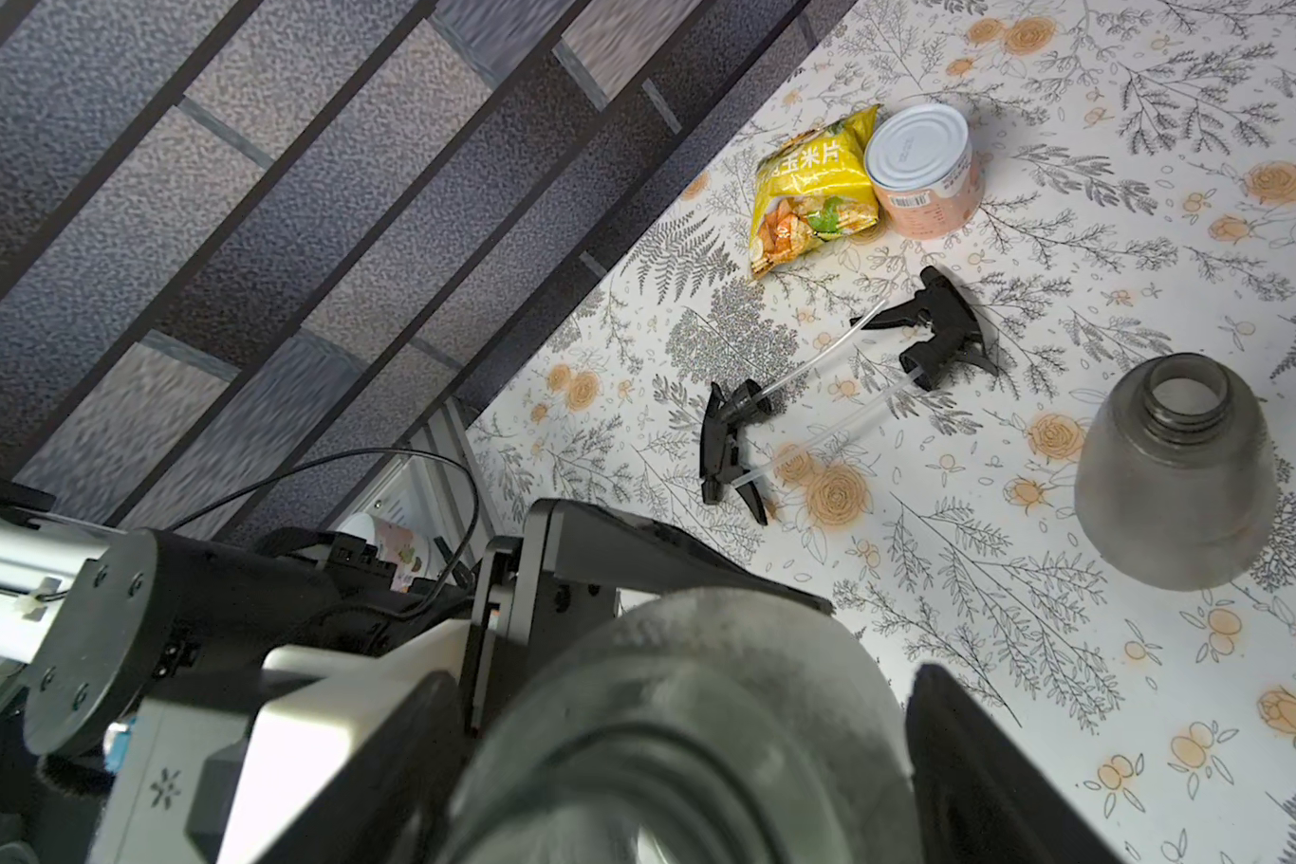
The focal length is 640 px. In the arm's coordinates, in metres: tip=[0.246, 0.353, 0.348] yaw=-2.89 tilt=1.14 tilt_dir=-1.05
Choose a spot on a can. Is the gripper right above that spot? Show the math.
Can: at (926, 173)
Where the gripper would land: (1000, 789)
Offset right in the image ≈ 0.050 m (measured parallel to the ground, though from here the point appears left of the landing spot)
Offset up in the image ≈ 0.342 m
Image right, in the arm's axes = (cos(yaw), sin(yaw)) = (cos(-2.89), sin(-2.89)) = (-0.969, -0.249)
Image up, in the arm's axes = (-sin(yaw), cos(yaw)) = (0.249, -0.969)
Move = offset right × image right + offset up × image up = 0.050 × (-0.969, -0.249) + 0.342 × (0.249, -0.969) = (0.037, -0.344) m
Goal = tip + move = (0.246, 0.353) + (0.037, -0.344) = (0.283, 0.009) m
Distance to move = √(0.037² + (-0.344)²) = 0.346 m
Lined up (within 0.02 m)? 0.346 ≥ 0.02, so no
